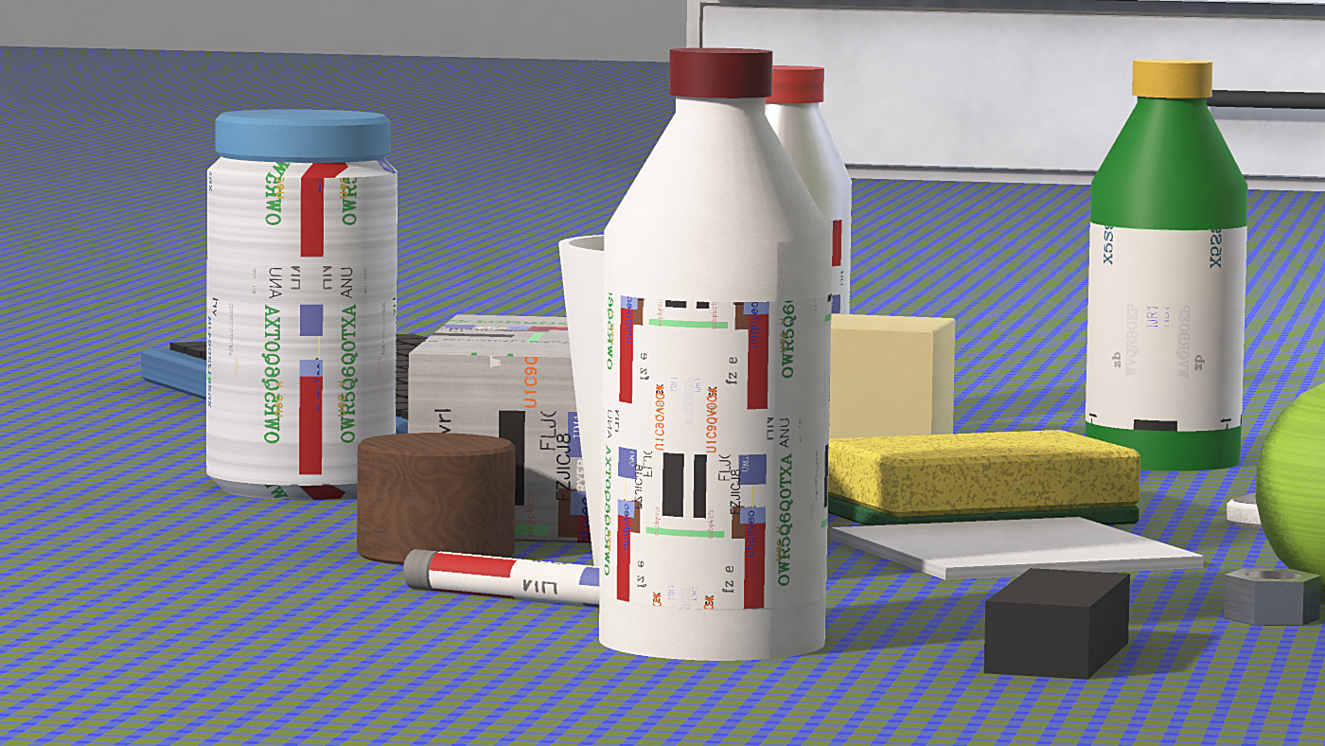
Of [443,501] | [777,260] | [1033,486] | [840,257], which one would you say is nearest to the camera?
[777,260]

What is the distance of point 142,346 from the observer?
2252 millimetres

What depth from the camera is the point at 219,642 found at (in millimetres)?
1468

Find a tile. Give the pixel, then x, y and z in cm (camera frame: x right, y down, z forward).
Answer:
[1015,547], at (11.6, 5.7, 165.1)

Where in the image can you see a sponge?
(982, 478)

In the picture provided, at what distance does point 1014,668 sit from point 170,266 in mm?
1261

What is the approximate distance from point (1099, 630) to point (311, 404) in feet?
1.33

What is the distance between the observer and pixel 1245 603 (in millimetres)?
1528

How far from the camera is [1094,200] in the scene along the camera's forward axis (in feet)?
6.20

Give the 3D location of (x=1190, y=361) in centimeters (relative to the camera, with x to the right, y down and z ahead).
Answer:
(19.7, -0.4, 187.4)

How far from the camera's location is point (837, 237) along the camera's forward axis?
1.95 meters

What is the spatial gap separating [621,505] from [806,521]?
54mm

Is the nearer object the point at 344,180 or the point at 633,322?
the point at 633,322

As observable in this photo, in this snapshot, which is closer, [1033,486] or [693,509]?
[693,509]

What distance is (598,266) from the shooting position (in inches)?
61.74

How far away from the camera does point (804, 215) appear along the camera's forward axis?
57.13 inches

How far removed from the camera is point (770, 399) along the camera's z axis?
1.44 meters

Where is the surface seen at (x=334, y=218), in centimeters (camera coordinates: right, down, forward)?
(-11.4, -5.4, 175.2)

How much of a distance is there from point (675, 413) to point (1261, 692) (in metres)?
0.18
